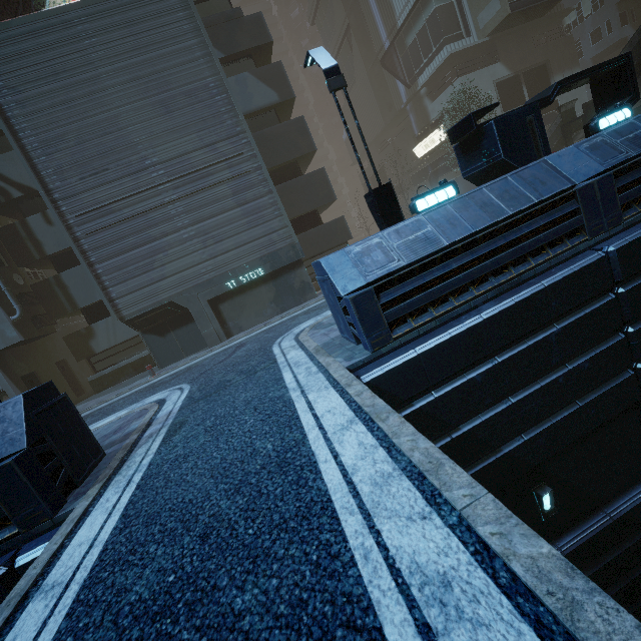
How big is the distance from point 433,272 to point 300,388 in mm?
3411

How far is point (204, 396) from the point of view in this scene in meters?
8.28

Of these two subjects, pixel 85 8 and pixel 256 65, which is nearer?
pixel 85 8

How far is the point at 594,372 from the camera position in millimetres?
6883

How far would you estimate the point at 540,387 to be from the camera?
6605mm

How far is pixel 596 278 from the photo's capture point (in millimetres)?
6613

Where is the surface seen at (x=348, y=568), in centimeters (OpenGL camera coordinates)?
(20, -181, -235)

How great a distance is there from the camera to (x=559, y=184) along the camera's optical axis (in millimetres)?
6875

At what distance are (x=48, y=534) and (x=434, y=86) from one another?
38410 mm

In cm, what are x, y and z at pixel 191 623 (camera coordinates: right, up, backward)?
(-99, -232, -246)

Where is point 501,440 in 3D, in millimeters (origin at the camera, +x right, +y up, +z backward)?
(3686, -2440, -6535)

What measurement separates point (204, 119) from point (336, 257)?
12.6 metres

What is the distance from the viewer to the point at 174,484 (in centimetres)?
460

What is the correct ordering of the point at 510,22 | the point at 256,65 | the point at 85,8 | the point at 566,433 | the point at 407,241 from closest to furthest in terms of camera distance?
the point at 407,241, the point at 566,433, the point at 85,8, the point at 256,65, the point at 510,22

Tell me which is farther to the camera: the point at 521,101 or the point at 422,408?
the point at 521,101

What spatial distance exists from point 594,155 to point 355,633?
971cm

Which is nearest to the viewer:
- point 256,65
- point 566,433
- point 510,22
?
point 566,433

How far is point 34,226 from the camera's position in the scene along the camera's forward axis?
53.1 feet

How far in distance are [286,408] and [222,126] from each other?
14612 mm

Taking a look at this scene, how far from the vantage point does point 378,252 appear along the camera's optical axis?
251 inches

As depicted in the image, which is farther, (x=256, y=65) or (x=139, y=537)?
(x=256, y=65)

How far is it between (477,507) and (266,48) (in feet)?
76.3

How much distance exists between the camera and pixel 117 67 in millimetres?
13688
